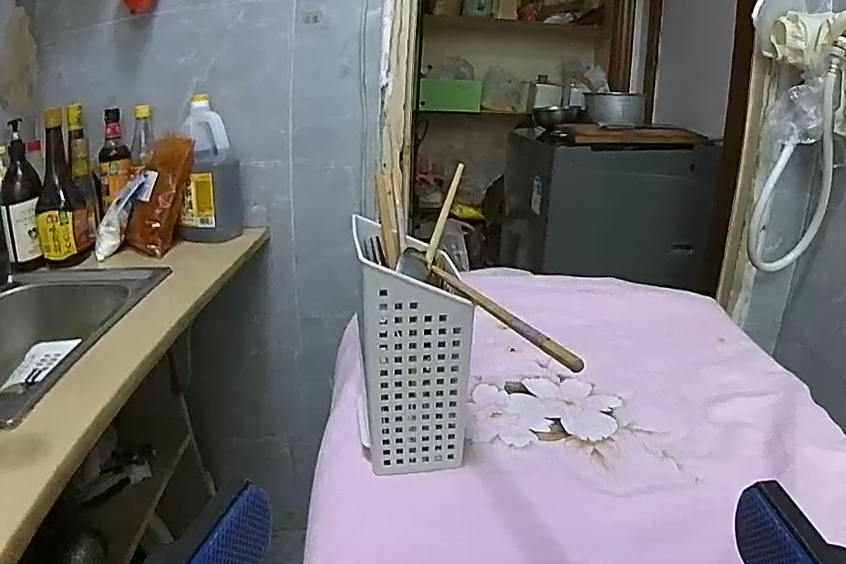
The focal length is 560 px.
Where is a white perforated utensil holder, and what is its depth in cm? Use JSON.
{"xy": [413, 325], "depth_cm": 35.4}
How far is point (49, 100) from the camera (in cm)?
75.6
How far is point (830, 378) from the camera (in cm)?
95.9
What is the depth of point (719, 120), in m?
1.43
